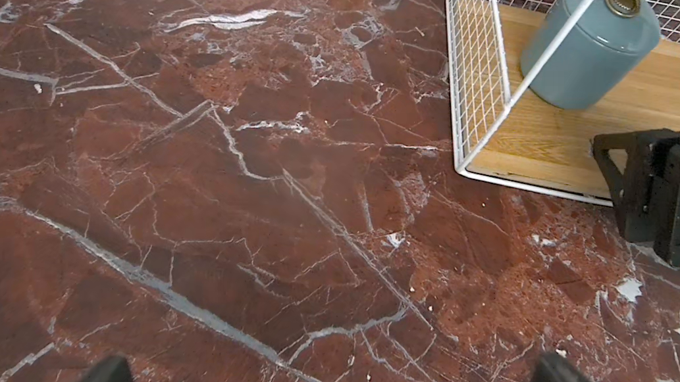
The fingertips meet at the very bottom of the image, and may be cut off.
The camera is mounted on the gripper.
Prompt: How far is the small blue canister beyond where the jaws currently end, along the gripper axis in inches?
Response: 9.9 inches

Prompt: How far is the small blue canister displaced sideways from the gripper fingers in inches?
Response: right: 8.2 inches

